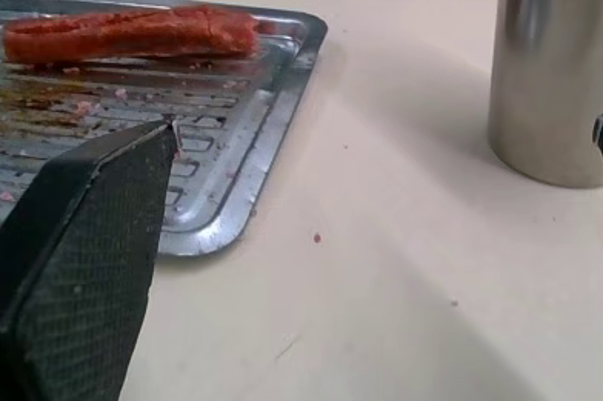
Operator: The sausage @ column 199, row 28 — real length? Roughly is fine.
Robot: I'd put the sausage @ column 199, row 28 at 4 inches.
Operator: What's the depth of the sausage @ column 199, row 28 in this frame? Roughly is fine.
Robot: Its depth is about 10 inches.
